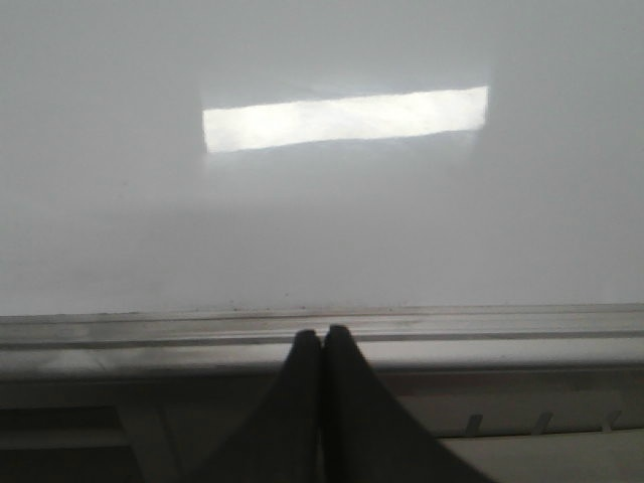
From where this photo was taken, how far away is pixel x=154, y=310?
about 18.1 cm
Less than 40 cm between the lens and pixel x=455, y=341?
yep
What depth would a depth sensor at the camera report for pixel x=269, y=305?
about 18.4 cm
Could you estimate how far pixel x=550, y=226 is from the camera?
about 19.6 cm
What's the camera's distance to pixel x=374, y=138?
about 20.0 cm
